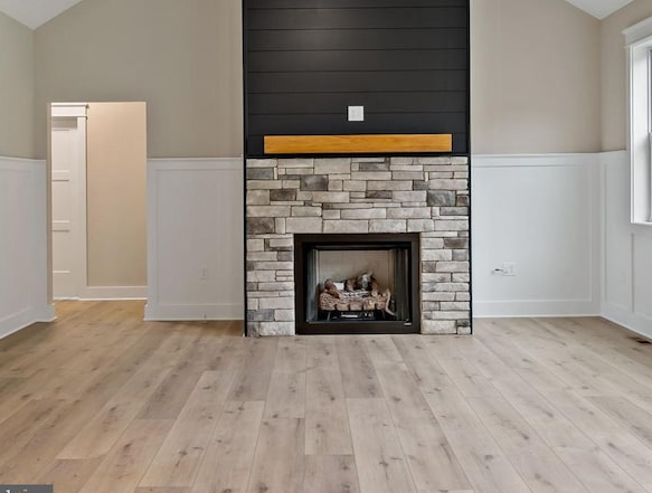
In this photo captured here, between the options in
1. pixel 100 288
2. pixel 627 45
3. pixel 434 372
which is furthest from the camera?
pixel 100 288

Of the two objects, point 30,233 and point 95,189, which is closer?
point 30,233

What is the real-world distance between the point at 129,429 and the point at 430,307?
9.43 feet

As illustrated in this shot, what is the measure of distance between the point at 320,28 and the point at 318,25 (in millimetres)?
31

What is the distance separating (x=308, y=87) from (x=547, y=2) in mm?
2338

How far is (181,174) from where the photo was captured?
611 centimetres

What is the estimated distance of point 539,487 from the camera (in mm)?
2587

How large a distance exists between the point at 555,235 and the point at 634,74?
59.0 inches

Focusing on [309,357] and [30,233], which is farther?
[30,233]

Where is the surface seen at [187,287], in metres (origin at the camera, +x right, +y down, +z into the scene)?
(-1.25, 0.37, 6.17)

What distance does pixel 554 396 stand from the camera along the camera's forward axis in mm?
3754

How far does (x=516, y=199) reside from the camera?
612 centimetres

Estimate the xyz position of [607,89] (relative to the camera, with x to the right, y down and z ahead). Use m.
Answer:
(2.43, -1.35, 5.92)

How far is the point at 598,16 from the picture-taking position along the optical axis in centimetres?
597

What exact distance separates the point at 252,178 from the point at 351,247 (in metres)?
0.98

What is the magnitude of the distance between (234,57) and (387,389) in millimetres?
3501

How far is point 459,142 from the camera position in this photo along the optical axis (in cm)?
551

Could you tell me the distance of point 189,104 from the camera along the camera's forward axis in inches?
240

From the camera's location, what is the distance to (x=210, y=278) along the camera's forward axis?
20.2 ft

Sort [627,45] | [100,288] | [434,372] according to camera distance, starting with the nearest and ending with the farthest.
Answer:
[434,372]
[627,45]
[100,288]

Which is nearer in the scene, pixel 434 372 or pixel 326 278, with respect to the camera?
pixel 434 372

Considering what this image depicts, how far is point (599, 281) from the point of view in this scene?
609 cm

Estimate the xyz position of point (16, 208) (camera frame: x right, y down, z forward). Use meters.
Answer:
(-2.57, -0.31, 5.67)
